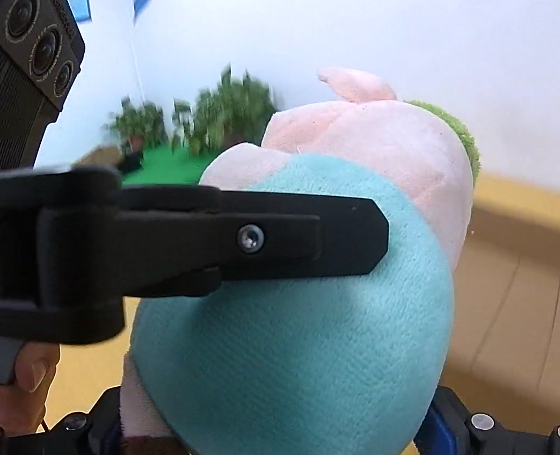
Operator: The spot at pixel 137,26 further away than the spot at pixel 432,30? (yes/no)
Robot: Yes.
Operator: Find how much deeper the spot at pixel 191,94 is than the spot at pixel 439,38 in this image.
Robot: About 98 cm.
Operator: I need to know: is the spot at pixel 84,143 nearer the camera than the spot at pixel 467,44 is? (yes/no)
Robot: No.
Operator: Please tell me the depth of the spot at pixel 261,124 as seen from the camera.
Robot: About 129 cm.
